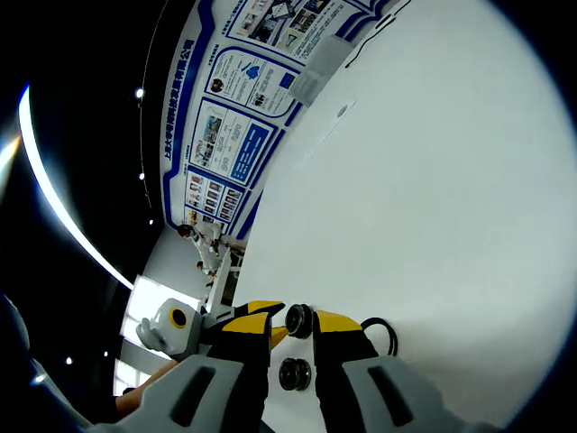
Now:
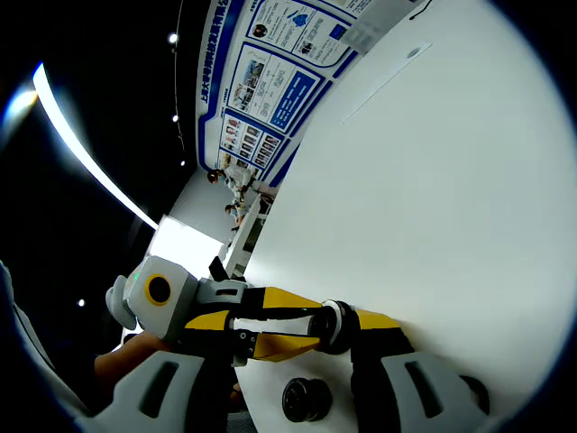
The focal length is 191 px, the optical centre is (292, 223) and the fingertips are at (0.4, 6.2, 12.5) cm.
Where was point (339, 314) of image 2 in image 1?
[302, 312]
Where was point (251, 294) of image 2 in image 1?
[239, 310]
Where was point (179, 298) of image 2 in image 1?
[192, 324]
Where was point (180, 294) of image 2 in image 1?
[193, 321]
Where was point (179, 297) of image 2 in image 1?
[192, 323]
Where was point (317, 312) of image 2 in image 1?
[290, 311]
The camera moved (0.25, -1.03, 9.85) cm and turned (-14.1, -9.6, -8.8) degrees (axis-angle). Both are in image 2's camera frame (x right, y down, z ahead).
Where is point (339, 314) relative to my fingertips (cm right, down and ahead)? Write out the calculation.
Match in image 1: (302, 312)
Lens distortion: small
With the camera's turn undone = (302, 312) rotated by (14.1, 9.6, 8.8) degrees = (323, 264)
Parallax in y = 264 − 314 = -50 px
Pixels from centre = 264 − 223 = 41 px
Depth = (focal length × move down − pixels from centre × move ahead) ÷ parallax = (191 × (-1.03) − 41 × 9.85) ÷ (-50) = (-196.73 − 403.85) ÷ (-50) = -600.58 ÷ (-50) = 12.0 cm
Right of the camera ≈ 3.3 cm
Down from the camera ≈ 6.3 cm
From the fingertips = (right, down, depth) − fingertips = (3.3, 6.3, 12.0) − (0.4, 6.2, 12.5) = (2.9, 0.1, -0.5) cm
Would closing now pinch that exact spot? maybe
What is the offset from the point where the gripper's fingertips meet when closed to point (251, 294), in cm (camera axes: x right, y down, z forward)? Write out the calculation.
Match in image 1: (239, 310)
Lens distortion: too large to triangulate
Depth by eye ≈ 15.4 cm
Right of the camera ≈ -3.6 cm
Down from the camera ≈ 6.1 cm
From the fingertips = (right, down, depth) − fingertips = (-3.6, 6.1, 15.4) − (0.4, 6.2, 12.5) = (-4.0, -0.1, 2.9) cm
Would closing now pinch that exact spot? no
